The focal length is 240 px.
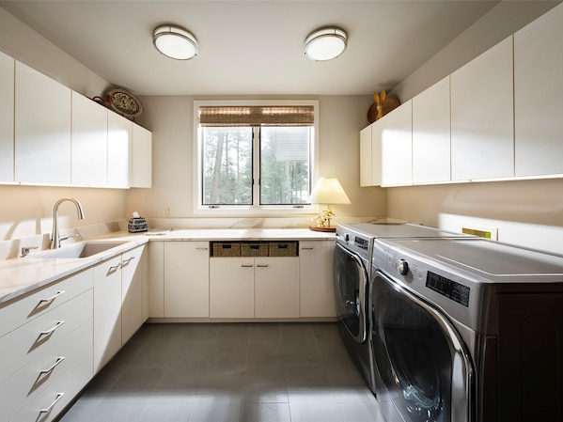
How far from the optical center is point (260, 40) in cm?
187

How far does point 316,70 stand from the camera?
2318 mm

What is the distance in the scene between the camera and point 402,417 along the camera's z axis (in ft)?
3.45

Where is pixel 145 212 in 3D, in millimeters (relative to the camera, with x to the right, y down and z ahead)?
(-1616, 21, 2890)

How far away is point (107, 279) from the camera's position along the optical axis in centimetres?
167

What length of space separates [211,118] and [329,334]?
8.59ft

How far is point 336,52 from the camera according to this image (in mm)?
1894

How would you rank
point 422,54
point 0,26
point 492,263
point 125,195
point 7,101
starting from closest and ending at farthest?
point 492,263, point 7,101, point 0,26, point 422,54, point 125,195

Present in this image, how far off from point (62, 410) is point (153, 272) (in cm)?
109

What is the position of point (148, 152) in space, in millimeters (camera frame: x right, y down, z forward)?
(-1515, -668, 2785)

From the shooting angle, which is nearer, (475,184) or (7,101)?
(7,101)

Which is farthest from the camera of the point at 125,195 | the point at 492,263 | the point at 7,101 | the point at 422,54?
the point at 125,195

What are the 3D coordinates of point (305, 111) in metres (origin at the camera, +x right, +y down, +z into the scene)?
(0.29, -1.18, 2.86)

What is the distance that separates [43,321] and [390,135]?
8.56 ft

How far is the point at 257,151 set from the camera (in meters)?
2.96

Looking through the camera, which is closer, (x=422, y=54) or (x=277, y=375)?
(x=277, y=375)

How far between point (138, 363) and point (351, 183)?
8.66 feet

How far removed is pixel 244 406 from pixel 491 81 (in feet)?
7.11

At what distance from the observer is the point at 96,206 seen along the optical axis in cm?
238

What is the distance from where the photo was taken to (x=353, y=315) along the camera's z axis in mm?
1641

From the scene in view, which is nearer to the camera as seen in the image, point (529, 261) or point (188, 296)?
point (529, 261)

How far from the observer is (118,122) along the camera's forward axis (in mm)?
2259

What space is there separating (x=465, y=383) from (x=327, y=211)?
6.80 ft
